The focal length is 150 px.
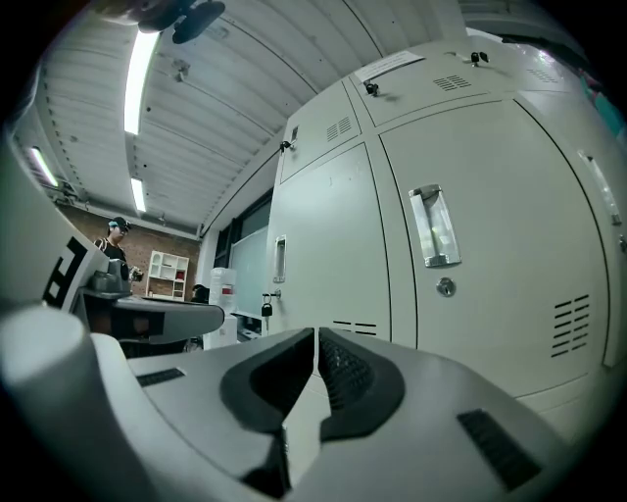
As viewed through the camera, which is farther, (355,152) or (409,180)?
(355,152)

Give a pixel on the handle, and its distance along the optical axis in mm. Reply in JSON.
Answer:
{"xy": [433, 227], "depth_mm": 151}

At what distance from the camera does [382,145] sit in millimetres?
216

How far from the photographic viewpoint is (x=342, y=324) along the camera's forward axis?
202mm

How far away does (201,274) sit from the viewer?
2917mm

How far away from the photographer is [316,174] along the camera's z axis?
313 millimetres

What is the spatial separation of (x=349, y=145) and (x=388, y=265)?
25.8cm

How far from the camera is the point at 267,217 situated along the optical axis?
2.04m

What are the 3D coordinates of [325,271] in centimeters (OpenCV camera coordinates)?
(1.6, 2.9, 24.2)

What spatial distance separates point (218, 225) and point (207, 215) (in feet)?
1.61

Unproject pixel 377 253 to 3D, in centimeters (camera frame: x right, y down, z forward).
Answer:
(8.4, 0.0, 19.3)

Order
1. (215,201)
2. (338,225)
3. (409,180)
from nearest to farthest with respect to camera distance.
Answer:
1. (409,180)
2. (338,225)
3. (215,201)

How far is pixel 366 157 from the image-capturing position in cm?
23.3

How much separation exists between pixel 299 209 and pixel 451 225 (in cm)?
28.0

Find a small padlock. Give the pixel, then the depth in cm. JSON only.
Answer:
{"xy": [265, 309], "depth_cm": 27.6}

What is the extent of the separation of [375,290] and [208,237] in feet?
13.21

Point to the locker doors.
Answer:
(471, 255)

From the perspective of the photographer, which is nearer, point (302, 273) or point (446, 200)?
point (446, 200)

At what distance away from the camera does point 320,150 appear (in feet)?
1.07

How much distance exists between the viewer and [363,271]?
7.88 inches
